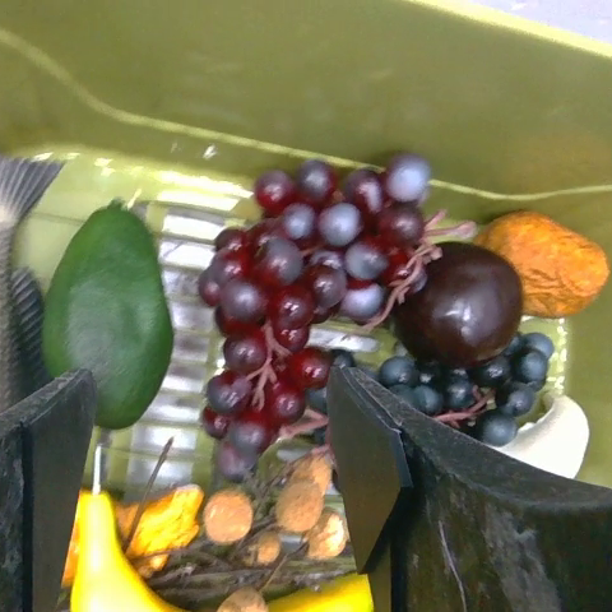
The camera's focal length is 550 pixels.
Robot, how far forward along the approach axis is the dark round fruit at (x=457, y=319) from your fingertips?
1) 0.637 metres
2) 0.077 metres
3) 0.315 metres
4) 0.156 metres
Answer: 2)
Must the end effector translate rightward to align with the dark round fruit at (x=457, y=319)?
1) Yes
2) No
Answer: 1)
